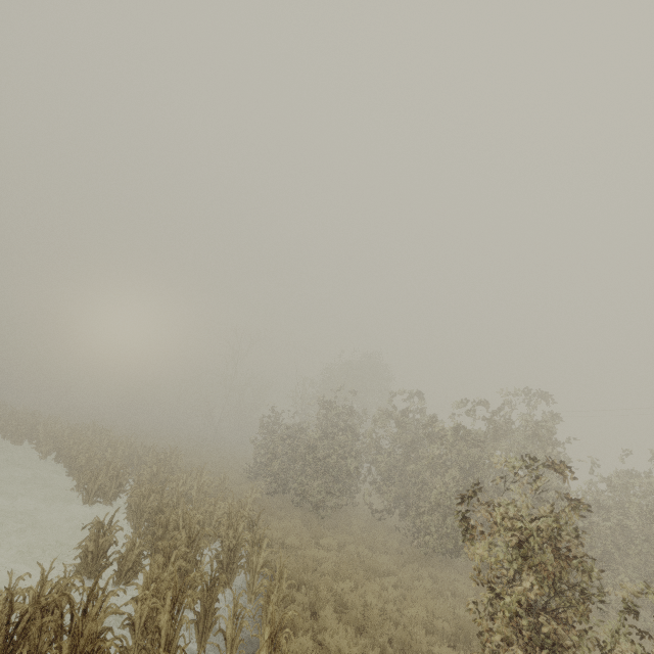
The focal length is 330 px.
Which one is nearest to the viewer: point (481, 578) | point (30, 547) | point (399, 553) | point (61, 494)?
point (481, 578)

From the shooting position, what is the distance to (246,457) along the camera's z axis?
101ft

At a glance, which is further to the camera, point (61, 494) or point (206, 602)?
point (61, 494)

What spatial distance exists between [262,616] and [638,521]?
39.8ft

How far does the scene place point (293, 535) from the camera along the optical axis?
12547 mm

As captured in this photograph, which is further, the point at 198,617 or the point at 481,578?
the point at 198,617

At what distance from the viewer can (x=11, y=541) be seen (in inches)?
406

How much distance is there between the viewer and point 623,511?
11.5 m

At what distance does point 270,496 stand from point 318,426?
5055 mm

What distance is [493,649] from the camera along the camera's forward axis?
15.7 feet

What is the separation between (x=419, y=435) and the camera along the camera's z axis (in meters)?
16.7

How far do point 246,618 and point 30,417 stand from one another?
26881 millimetres

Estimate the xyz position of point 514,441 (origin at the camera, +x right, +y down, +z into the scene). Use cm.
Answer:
(813, 498, 1417)

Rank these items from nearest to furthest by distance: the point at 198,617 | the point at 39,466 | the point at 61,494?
1. the point at 198,617
2. the point at 61,494
3. the point at 39,466

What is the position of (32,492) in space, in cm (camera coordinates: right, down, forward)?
(-1327, 743, 1472)

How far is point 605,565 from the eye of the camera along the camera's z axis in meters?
10.6

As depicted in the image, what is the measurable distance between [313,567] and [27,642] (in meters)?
7.34

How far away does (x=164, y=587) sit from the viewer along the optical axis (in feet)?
20.1

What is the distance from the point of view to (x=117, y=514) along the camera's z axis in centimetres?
1349

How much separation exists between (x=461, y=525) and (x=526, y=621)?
140cm

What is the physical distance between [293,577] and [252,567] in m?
1.59

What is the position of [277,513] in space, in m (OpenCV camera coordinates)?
(-2.31, 8.71, 15.27)
